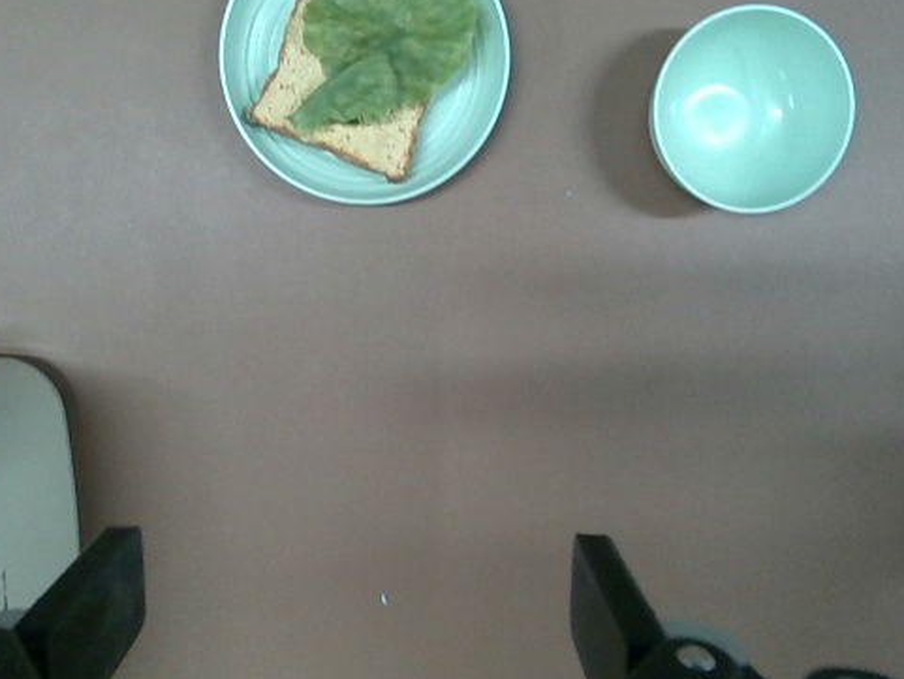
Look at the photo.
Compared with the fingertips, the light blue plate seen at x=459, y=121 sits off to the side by 0.05 meters to the right.
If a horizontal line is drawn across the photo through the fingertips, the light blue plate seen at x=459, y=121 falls above it.
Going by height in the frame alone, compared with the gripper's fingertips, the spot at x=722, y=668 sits lower.
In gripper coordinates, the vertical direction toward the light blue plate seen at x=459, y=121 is up.
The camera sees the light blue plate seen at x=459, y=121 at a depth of 0.51 meters.
